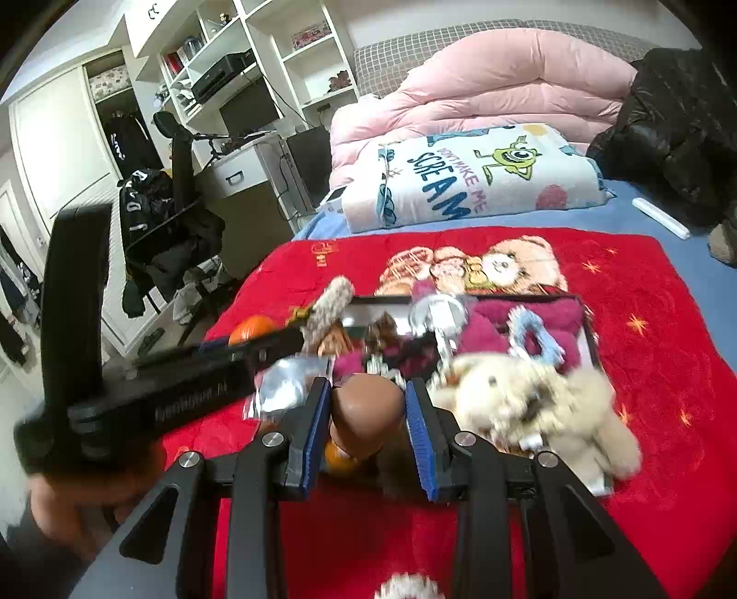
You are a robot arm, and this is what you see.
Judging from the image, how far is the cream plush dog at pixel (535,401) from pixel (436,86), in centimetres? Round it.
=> Around 95 centimetres, point to point.
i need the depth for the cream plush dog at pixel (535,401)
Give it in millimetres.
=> The depth is 164 millimetres.
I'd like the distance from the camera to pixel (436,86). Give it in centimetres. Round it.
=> About 68 centimetres.
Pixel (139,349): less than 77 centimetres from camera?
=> no
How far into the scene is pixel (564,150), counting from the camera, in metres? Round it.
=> Roughly 0.47 metres.
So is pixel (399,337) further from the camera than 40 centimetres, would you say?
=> no
